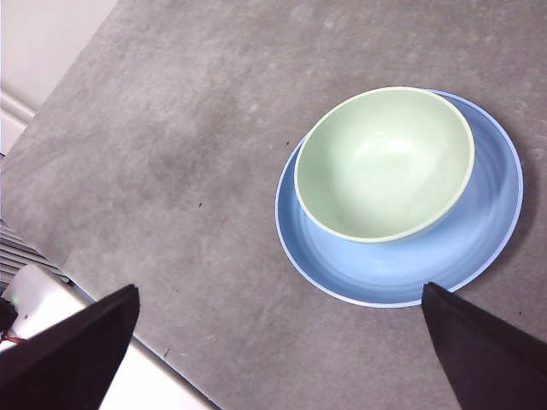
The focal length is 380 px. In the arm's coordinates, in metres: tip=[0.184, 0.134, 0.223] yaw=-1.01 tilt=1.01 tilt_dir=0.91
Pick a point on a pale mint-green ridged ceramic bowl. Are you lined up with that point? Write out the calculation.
Pale mint-green ridged ceramic bowl: at (385, 163)
Where the gripper would land if lowered straight down: (414, 377)
Offset right in the picture ~ 0.006 m (as if seen from straight overhead; perspective puts the point's pixel left of the landing spot)
Offset up in the picture ~ 0.181 m
Picture right, in the arm's axes = (cos(yaw), sin(yaw)) = (cos(-1.01), sin(-1.01)) = (0.532, -0.847)
Picture up, in the arm's axes = (-sin(yaw), cos(yaw)) = (0.847, 0.532)
Move = offset right * picture right + offset up * picture up = 0.006 * (0.532, -0.847) + 0.181 * (0.847, 0.532) = (0.156, 0.091) m
Goal = tip + move = (0.184, 0.134) + (0.156, 0.091) = (0.340, 0.225) m
Length of the move = sqrt(0.156**2 + 0.091**2) = 0.181 m
Lined up (within 0.02 m)? 0.181 >= 0.02, so no
